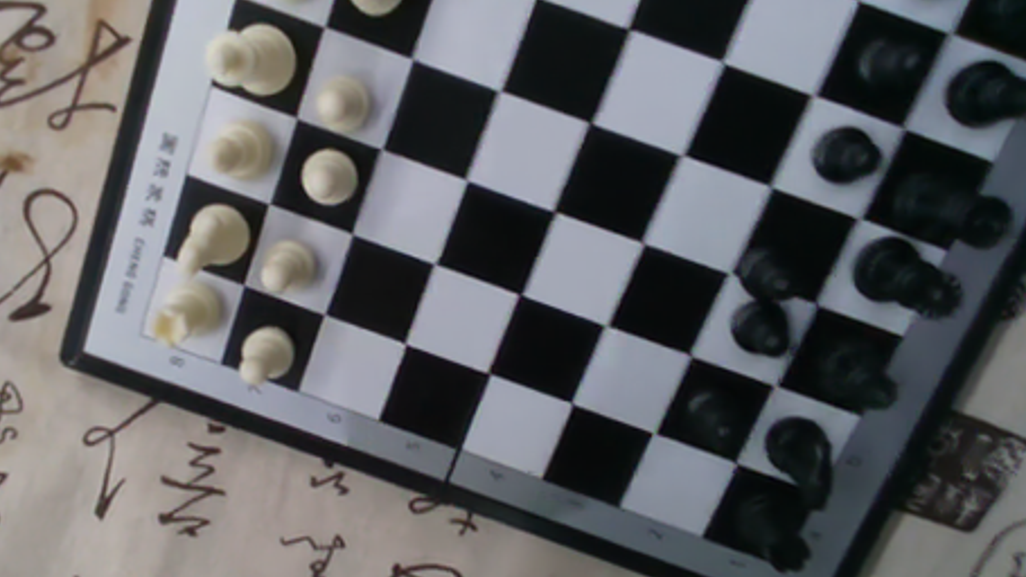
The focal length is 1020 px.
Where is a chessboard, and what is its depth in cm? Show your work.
Pixel: (567, 235)
Endpoints: (152, 16), (992, 318)
Size in pixels = √((992 - 152)² + (318 - 16)²) = 893 px
Actual size ≈ 21.8 cm
Depth = focal length · actual size / size in pixels = 1020 · 21.8 / 893 = 24.9 cm
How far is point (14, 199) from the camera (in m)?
0.279
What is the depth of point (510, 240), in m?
0.255
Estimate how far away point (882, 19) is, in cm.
23.3
